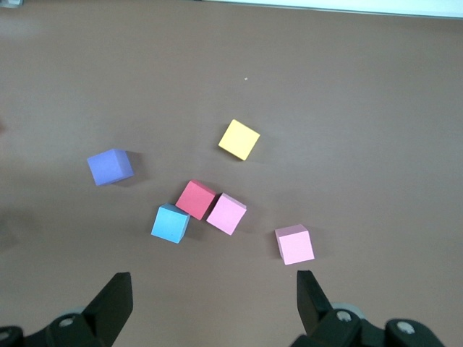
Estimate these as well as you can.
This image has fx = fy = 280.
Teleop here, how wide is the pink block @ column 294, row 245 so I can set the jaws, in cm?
approximately 6.4 centimeters
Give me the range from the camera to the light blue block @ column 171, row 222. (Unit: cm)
approximately 57.2 centimeters
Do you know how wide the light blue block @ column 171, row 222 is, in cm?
approximately 6.5 centimeters
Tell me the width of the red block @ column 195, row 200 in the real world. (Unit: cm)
approximately 6.0 centimeters
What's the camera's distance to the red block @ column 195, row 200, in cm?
approximately 57.1 centimeters
